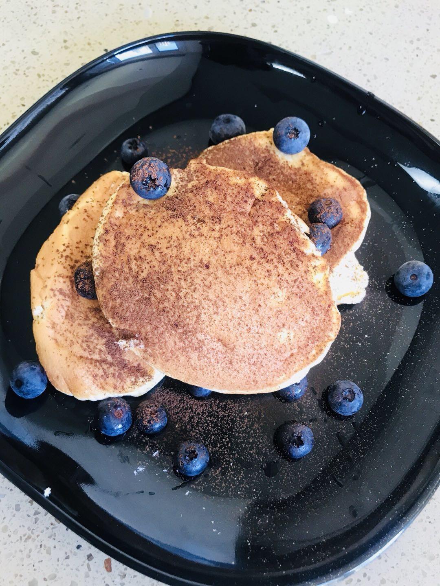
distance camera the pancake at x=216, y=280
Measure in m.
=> 0.301
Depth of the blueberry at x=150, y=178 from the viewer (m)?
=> 0.305
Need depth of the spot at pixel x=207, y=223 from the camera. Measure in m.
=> 0.307
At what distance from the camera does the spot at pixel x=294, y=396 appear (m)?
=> 0.326
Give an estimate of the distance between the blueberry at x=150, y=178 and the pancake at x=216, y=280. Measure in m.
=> 0.051
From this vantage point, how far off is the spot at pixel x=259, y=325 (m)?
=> 0.302
